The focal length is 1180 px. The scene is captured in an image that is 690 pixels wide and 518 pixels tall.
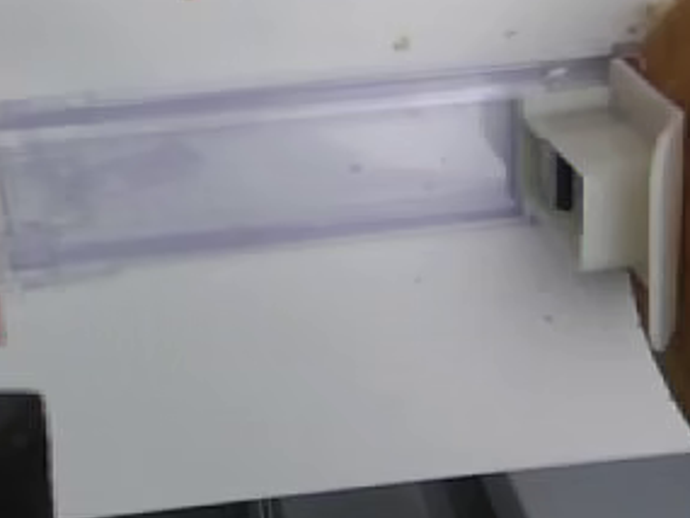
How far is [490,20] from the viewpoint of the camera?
235 mm

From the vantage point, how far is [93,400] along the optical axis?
0.261 metres

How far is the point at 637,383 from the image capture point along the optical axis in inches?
10.84

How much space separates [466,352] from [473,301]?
13 mm

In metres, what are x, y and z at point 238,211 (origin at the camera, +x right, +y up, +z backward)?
(-0.022, 0.010, -0.246)

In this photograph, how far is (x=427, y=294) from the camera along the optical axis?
0.851 feet

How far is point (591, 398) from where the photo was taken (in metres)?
0.276

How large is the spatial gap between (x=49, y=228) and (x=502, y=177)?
0.309 ft

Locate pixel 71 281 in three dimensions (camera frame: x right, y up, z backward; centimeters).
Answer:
(-5.7, -0.5, -24.9)

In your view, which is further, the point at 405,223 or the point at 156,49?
the point at 405,223

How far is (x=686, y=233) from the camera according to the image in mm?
204

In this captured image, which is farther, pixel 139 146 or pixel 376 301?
pixel 376 301

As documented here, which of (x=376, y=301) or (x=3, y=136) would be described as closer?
(x=3, y=136)

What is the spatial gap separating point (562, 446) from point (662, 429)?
0.079ft

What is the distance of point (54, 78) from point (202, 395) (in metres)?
0.077

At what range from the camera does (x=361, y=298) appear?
10.16 inches

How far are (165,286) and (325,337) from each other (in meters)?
0.037

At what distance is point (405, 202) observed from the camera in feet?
0.818

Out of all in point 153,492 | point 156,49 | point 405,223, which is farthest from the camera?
point 153,492

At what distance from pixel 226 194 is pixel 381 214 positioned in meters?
0.033

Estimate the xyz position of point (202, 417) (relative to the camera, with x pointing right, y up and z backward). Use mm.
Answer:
(-32, -35, -266)

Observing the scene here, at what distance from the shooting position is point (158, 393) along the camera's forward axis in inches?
10.33

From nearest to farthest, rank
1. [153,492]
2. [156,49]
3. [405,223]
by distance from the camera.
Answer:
[156,49] < [405,223] < [153,492]
